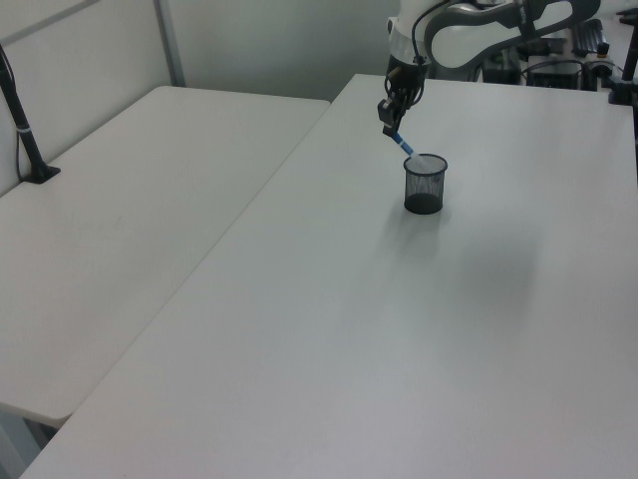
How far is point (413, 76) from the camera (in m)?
1.12
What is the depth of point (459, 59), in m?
0.95
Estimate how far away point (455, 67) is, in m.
0.97
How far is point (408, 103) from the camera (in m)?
1.21
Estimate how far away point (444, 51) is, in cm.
95.2
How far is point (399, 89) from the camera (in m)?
1.14
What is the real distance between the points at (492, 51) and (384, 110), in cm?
26.9
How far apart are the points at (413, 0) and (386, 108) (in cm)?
20.5
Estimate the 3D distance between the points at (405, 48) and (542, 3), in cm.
26.6
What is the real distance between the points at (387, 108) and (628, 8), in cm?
42.8
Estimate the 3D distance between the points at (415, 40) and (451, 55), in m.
0.13
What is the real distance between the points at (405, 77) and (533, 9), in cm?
28.8
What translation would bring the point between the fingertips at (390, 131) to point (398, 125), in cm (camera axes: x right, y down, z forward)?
1.6, -1.1, -0.7
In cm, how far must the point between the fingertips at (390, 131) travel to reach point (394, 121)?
5.3
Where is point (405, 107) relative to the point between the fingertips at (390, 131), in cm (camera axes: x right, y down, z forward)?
2.5, -4.0, -4.4
